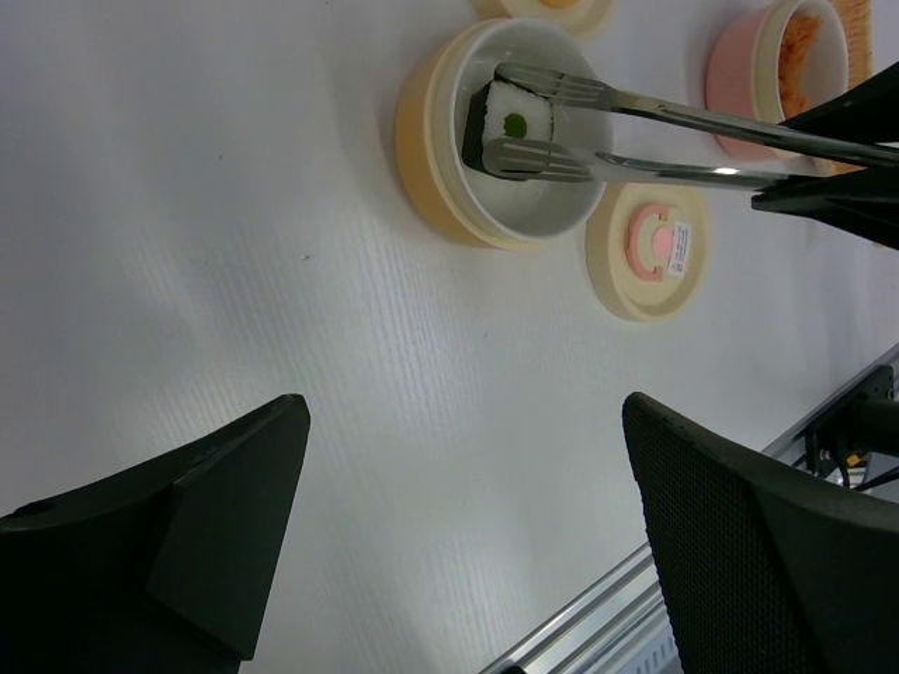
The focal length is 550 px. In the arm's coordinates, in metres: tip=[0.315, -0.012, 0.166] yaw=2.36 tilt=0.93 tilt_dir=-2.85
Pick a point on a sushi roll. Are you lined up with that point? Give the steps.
Sushi roll: pixel (503, 111)
Going straight down, the gripper lands at: (303, 355)
Error right in the picture ≈ 0.097 m
Error up in the picture ≈ 0.125 m
Picture right, in the arm's axes = (cos(yaw), sin(yaw)) = (cos(2.36), sin(2.36)) = (-0.710, 0.704)
Picture up, in the arm's axes = (-sin(yaw), cos(yaw)) = (-0.704, -0.710)
Move = error right * picture right + error up * picture up = 0.097 * (-0.710, 0.704) + 0.125 * (-0.704, -0.710) = (-0.157, -0.020) m
New position = tip + move = (0.315, -0.012) + (-0.157, -0.020) = (0.158, -0.032) m
Distance to move = sqrt((-0.157)^2 + (-0.020)^2) = 0.158 m
Lined up (within 0.02 m)? 0.158 >= 0.02, so no
